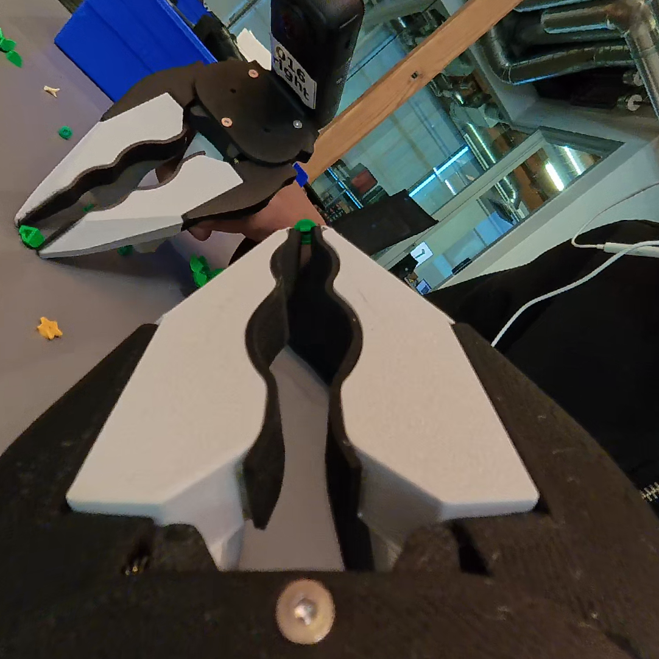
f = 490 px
The spot at (649, 210) and the spot at (645, 491): which one is nearer to the camera?
=> The spot at (645, 491) is in front.
If I'm looking through this camera, how far away is the spot at (170, 202)?
=> Roughly 233 mm.
Between the spot at (47, 341) and the spot at (436, 342), which is further from where the shot was taken?
=> The spot at (47, 341).
Is it the case that the spot at (283, 375) is closer to the camera than the spot at (616, 369)?
=> no
